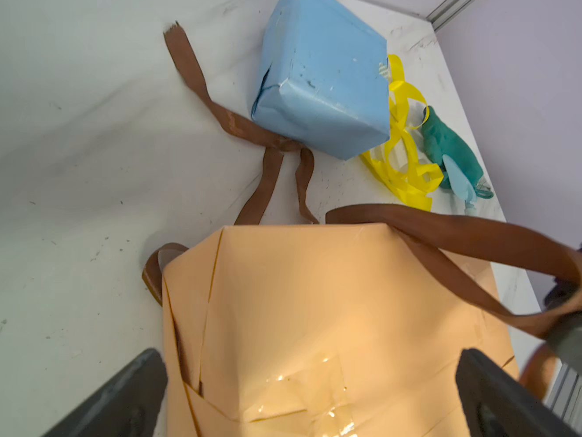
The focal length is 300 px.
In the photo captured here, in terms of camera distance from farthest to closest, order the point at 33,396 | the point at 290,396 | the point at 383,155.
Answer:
the point at 383,155, the point at 33,396, the point at 290,396

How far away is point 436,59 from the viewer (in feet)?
1.89

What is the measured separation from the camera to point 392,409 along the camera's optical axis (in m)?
0.15

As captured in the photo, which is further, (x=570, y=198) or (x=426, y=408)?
(x=570, y=198)

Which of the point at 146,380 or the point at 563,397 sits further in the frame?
the point at 563,397

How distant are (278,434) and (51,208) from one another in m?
0.20

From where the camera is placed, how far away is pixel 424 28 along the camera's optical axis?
0.57 metres

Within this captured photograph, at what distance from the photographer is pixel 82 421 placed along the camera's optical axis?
2.71 inches

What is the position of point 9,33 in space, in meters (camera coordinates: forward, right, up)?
(0.225, -0.203, 0.126)

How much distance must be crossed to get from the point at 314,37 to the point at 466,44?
0.54 meters

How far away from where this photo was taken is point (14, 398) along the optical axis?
192 mm

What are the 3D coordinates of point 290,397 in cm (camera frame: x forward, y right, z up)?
(12.9, 0.1, -6.9)

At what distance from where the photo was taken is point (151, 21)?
281mm

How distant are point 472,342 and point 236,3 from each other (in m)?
0.39

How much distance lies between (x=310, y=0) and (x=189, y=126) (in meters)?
0.17

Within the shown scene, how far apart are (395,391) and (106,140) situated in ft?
0.85

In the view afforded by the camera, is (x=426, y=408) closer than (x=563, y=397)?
Yes

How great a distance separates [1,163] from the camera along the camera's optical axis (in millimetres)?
209

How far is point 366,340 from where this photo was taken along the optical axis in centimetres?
15.7

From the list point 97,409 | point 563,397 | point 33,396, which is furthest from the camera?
point 563,397

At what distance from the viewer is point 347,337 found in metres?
0.15

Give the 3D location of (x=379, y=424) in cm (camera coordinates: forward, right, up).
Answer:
(14.9, 4.4, -9.4)

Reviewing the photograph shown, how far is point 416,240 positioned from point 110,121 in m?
0.25
